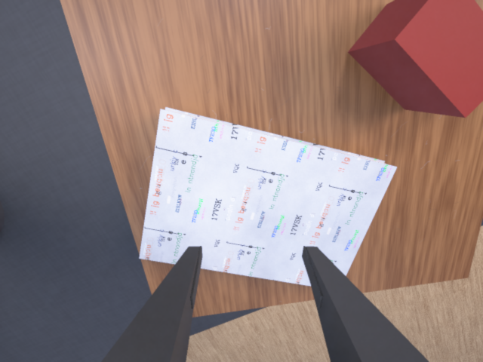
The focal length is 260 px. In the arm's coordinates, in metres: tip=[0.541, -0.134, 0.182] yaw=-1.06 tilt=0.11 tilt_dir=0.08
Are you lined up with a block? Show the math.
Block: at (426, 54)
Spot straight below the gripper: (241, 189)
Offset right in the picture ≈ 0.116 m
Offset up in the picture ≈ 0.110 m
Picture right, in the arm's axes = (cos(yaw), sin(yaw)) = (cos(-1.06), sin(-1.06)) = (0.489, -0.872)
Picture up, in the arm's axes = (-sin(yaw), cos(yaw)) = (0.872, 0.489)
Move = offset right × picture right + offset up × picture up = 0.116 × (0.489, -0.872) + 0.110 × (0.872, 0.489) = (0.153, -0.047) m
Goal = tip + move = (0.541, -0.134) + (0.153, -0.047) = (0.694, -0.181) m
Distance to move = √(0.153² + (-0.047)²) = 0.160 m
Lined up (within 0.02 m)? 0.160 ≥ 0.02, so no
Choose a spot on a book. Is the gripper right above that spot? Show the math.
Book: at (256, 198)
Spot straight below the gripper: (241, 189)
Offset right in the picture ≈ 0.014 m
Offset up in the picture ≈ -0.010 m
Picture right, in the arm's axes = (cos(yaw), sin(yaw)) = (cos(-1.06), sin(-1.06)) = (0.489, -0.872)
Picture up, in the arm's axes = (-sin(yaw), cos(yaw)) = (0.872, 0.489)
Move = offset right × picture right + offset up × picture up = 0.014 × (0.489, -0.872) + (-0.010) × (0.872, 0.489) = (-0.002, -0.017) m
Goal = tip + move = (0.541, -0.134) + (-0.002, -0.017) = (0.539, -0.151) m
Distance to move = √((-0.002)² + (-0.017)²) = 0.017 m
Lined up (within 0.02 m)? 0.017 < 0.02, so yes
